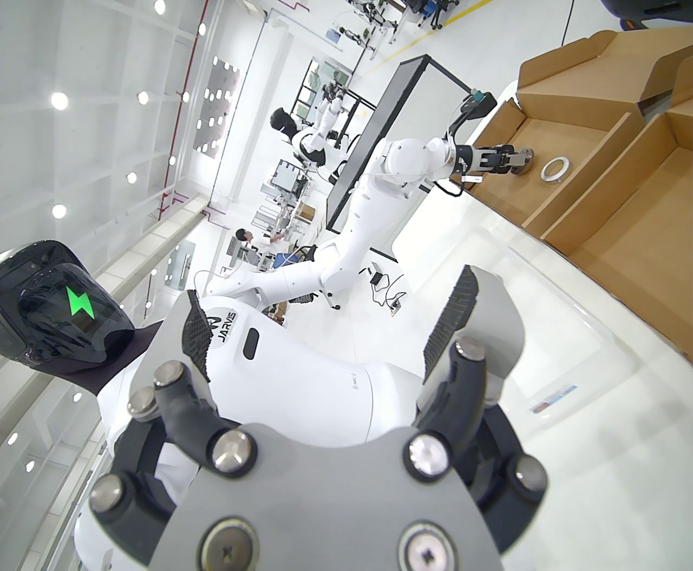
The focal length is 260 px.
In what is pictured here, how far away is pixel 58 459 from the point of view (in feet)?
12.351

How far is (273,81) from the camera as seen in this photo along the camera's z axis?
14.607 feet

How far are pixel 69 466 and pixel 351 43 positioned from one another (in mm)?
8214

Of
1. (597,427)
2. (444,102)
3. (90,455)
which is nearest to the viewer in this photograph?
(597,427)

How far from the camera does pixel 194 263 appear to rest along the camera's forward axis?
5.535m

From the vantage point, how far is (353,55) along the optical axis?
4.190 m

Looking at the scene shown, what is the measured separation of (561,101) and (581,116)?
0.161 ft

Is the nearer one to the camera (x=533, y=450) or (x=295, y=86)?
(x=533, y=450)

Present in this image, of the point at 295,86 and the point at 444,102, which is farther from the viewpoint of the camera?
the point at 295,86

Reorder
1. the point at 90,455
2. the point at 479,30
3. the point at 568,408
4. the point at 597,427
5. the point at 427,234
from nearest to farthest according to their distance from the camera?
the point at 597,427, the point at 568,408, the point at 427,234, the point at 479,30, the point at 90,455

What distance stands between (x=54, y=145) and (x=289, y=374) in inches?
160.10

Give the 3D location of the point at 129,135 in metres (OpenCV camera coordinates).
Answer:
(-2.921, -2.063, 3.675)

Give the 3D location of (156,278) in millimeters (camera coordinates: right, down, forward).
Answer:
(-3429, 21, 5089)

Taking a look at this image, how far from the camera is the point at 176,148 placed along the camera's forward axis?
4.729 metres

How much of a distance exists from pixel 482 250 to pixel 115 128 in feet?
15.500

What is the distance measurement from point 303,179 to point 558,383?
3905mm

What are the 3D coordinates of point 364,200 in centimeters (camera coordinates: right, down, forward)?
(6.6, -16.0, 54.3)

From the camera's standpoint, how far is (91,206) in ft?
11.535

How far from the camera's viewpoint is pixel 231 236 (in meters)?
5.569

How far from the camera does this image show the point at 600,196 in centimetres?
33.3

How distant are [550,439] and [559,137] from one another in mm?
540

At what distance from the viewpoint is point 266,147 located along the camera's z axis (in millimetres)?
4934

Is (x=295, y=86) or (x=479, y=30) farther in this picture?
(x=295, y=86)
